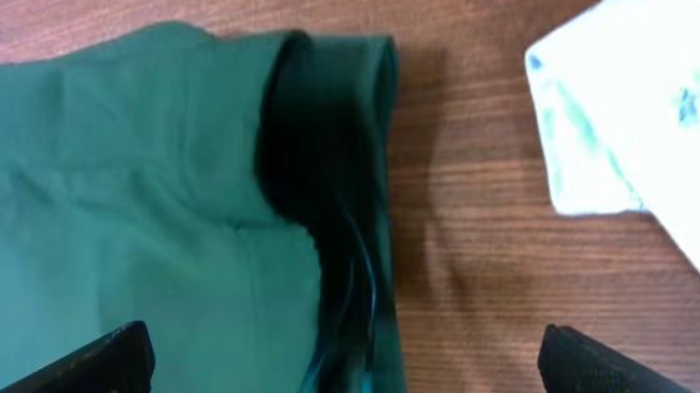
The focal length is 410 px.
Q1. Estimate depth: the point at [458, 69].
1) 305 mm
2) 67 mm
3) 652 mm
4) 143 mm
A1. 4

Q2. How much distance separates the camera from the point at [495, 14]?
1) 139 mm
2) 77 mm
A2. 1

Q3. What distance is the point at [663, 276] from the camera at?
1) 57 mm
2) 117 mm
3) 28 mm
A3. 2

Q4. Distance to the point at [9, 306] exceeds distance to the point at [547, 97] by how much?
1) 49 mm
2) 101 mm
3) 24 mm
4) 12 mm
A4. 2

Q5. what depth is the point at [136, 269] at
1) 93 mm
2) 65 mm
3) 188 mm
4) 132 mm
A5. 3

